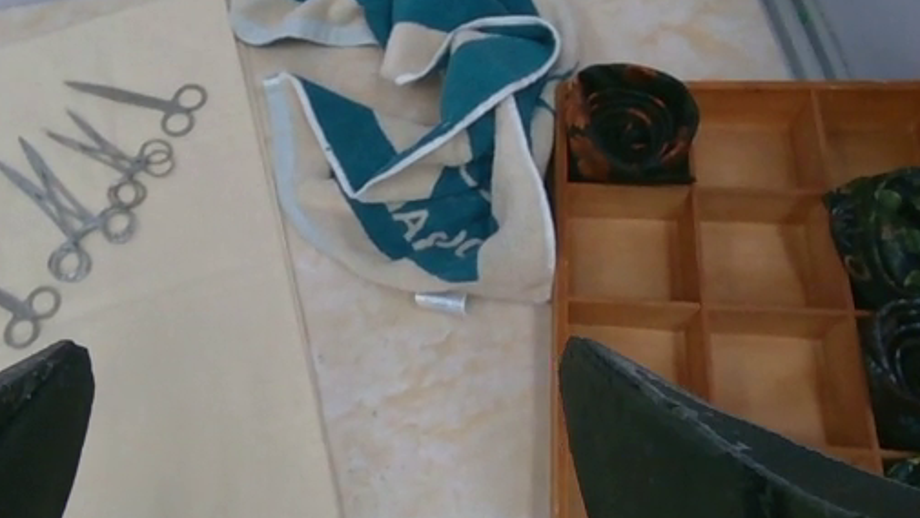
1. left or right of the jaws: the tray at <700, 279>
Right
